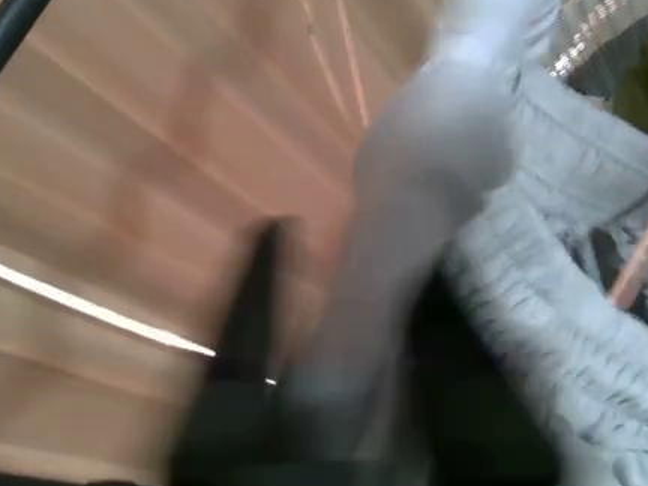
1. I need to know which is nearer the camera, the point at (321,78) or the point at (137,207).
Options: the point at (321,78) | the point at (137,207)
the point at (137,207)
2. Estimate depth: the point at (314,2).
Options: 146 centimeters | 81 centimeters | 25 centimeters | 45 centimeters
81 centimeters
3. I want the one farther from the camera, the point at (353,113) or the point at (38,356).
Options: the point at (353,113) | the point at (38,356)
the point at (353,113)
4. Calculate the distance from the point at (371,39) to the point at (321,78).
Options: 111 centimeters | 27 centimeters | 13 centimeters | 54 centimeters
13 centimeters
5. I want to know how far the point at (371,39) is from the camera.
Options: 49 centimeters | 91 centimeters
91 centimeters
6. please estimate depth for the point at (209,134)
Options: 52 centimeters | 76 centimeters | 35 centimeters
76 centimeters
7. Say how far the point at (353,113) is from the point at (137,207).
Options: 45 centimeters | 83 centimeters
45 centimeters
